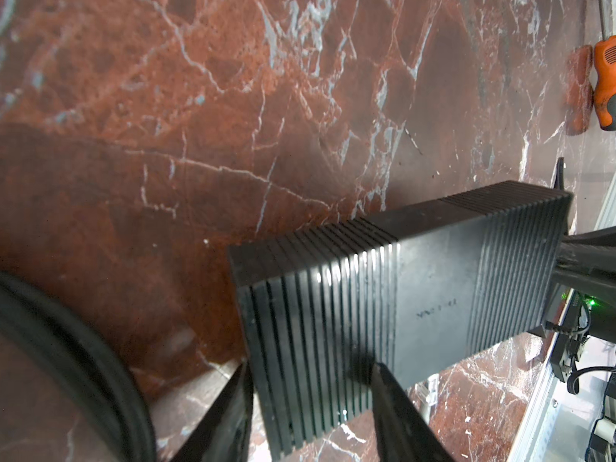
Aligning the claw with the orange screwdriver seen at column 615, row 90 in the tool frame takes 0.350 m to the right and 0.089 m up.
